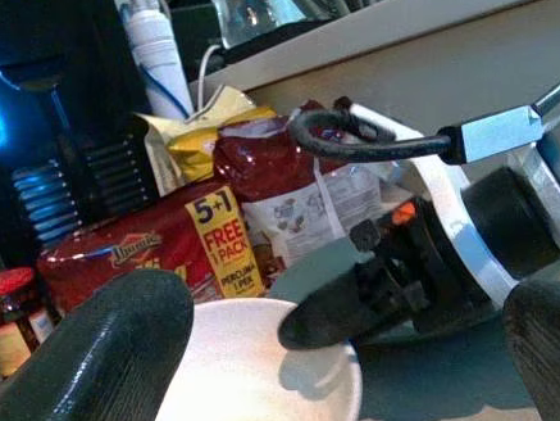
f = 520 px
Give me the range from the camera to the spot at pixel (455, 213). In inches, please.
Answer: Approximately 8.3 in.
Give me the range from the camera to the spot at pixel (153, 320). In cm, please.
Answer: About 8.2 cm from the camera.
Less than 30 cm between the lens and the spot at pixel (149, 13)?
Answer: no
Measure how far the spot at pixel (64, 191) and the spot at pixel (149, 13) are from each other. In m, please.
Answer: I'd say 0.247 m.
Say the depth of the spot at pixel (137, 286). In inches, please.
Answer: Close to 3.3 in.
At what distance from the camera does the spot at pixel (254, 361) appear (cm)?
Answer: The depth is 30.1 cm.
